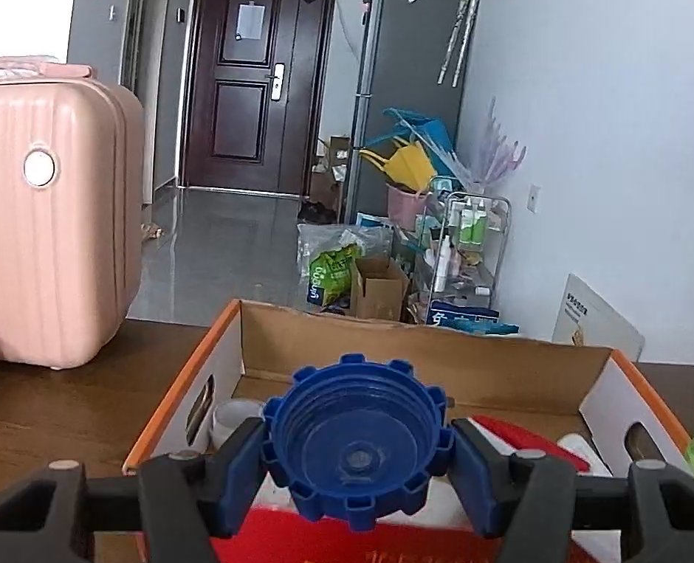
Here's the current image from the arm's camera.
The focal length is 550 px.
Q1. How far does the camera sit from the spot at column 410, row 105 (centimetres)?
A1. 283.1

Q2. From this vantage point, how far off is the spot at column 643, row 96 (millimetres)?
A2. 1128

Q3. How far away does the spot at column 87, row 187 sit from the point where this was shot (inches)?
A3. 14.2

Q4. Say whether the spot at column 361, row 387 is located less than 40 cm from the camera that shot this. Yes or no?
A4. Yes.

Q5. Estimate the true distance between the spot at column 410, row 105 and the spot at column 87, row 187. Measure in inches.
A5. 105.2

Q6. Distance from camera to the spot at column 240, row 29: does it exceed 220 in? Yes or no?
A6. No.

